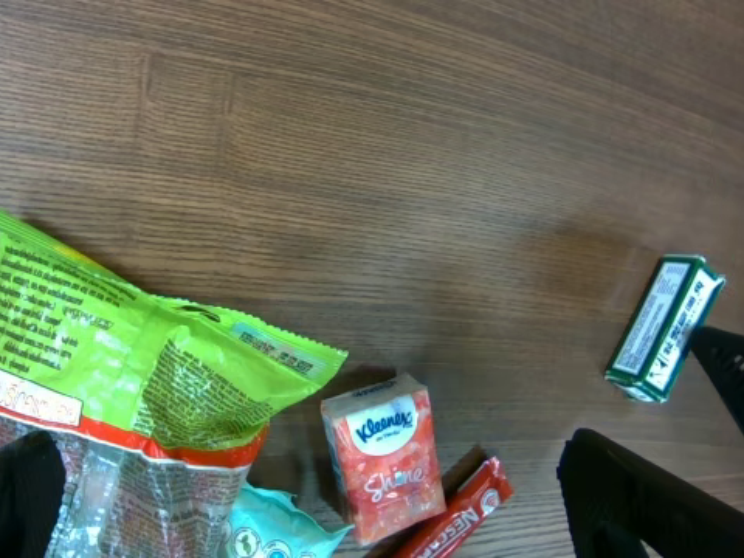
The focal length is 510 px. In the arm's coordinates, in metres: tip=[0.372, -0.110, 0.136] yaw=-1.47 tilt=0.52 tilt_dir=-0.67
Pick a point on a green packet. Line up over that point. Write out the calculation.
Green packet: pixel (160, 374)
Spot straight below the gripper: (209, 342)
Error right in the picture ≈ -0.019 m
Error up in the picture ≈ -0.010 m
Picture right, in the arm's axes = (cos(yaw), sin(yaw)) = (cos(-1.47), sin(-1.47)) = (0.101, -0.995)
Picture up, in the arm's axes = (-sin(yaw), cos(yaw)) = (0.995, 0.101)
Move = error right × picture right + error up × picture up = -0.019 × (0.101, -0.995) + (-0.010) × (0.995, 0.101) = (-0.012, 0.018) m
Target = tip + move = (0.372, -0.110) + (-0.012, 0.018) = (0.360, -0.092) m
Length of the move = √((-0.012)² + 0.018²) = 0.022 m
Lined up to begin with (within 0.02 m)? 0.022 ≥ 0.02, so no
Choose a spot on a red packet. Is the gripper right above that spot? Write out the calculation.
Red packet: pixel (377, 417)
Spot straight below the gripper: (209, 342)
Error right in the picture ≈ 0.083 m
Error up in the picture ≈ -0.046 m
Picture right, in the arm's axes = (cos(yaw), sin(yaw)) = (cos(-1.47), sin(-1.47)) = (0.101, -0.995)
Picture up, in the arm's axes = (-sin(yaw), cos(yaw)) = (0.995, 0.101)
Move = error right × picture right + error up × picture up = 0.083 × (0.101, -0.995) + (-0.046) × (0.995, 0.101) = (-0.037, -0.087) m
Target = tip + move = (0.372, -0.110) + (-0.037, -0.087) = (0.335, -0.197) m
Length of the move = √((-0.037)² + (-0.087)²) = 0.095 m
Lined up (within 0.02 m)? 0.095 ≥ 0.02, so no
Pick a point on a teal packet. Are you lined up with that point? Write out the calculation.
Teal packet: pixel (273, 532)
Spot straight below the gripper: (209, 342)
Error right in the picture ≈ 0.032 m
Error up in the picture ≈ -0.095 m
Picture right, in the arm's axes = (cos(yaw), sin(yaw)) = (cos(-1.47), sin(-1.47)) = (0.101, -0.995)
Picture up, in the arm's axes = (-sin(yaw), cos(yaw)) = (0.995, 0.101)
Move = error right × picture right + error up × picture up = 0.032 × (0.101, -0.995) + (-0.095) × (0.995, 0.101) = (-0.091, -0.041) m
Target = tip + move = (0.372, -0.110) + (-0.091, -0.041) = (0.281, -0.151) m
Length of the move = √((-0.091)² + (-0.041)²) = 0.100 m
Lined up (within 0.02 m)? 0.100 ≥ 0.02, so no
